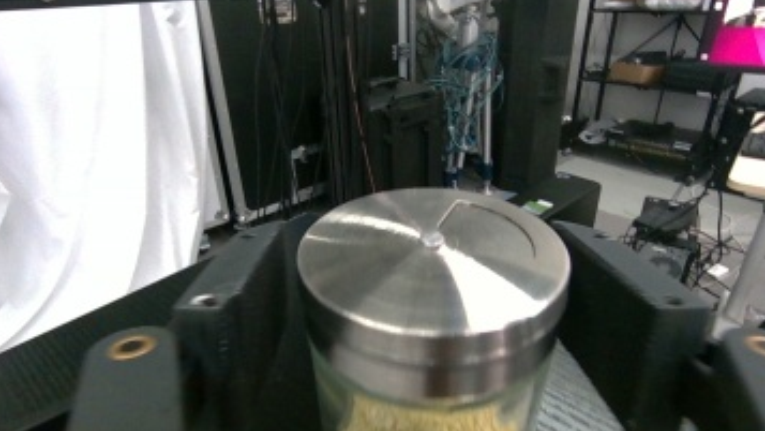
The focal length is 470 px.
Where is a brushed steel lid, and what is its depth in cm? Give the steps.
Location: (436, 266)
Edges: (307, 294), (564, 294)
Size in pixels = 564 - 307 = 257 px
Physical size ~ 4.1 cm
Distance from the camera = focal length * physical size / size in pixels = 470 * 4.1 / 257 = 7.5 cm
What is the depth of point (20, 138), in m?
1.343
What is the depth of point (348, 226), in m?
0.092
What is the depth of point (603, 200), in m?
2.320
